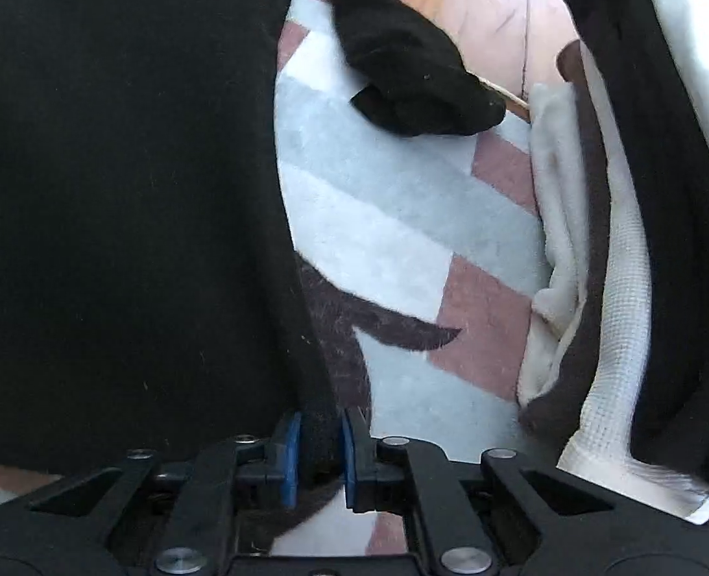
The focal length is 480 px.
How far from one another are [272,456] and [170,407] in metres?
0.091

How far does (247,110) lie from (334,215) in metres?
0.073

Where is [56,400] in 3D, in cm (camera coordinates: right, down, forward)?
(-11.6, 4.3, 15.9)

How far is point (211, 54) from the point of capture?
9.56 inches

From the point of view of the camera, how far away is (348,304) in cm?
23.7

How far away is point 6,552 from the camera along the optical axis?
4.6cm

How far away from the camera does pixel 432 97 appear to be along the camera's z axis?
287 mm

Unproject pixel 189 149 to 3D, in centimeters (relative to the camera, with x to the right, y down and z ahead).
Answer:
(-8.0, -6.9, 22.0)

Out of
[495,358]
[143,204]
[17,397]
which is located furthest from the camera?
[495,358]

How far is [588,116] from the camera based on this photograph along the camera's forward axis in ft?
0.950

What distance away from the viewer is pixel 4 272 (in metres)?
0.174

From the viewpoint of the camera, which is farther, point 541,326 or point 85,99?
point 541,326

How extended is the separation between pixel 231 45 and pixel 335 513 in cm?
25.7

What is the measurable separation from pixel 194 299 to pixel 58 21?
201 millimetres

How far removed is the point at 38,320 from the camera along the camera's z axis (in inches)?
6.65

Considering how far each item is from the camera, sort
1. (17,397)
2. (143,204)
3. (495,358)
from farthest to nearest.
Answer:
(495,358)
(143,204)
(17,397)

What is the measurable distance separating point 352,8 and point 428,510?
1.106ft

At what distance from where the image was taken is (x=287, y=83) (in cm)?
27.1

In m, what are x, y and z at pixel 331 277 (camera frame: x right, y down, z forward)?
(-0.012, -0.005, 0.239)

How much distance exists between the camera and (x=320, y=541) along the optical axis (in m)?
0.193

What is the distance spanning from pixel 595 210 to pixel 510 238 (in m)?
0.059

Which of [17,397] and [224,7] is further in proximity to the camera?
[224,7]

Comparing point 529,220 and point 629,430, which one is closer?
point 629,430
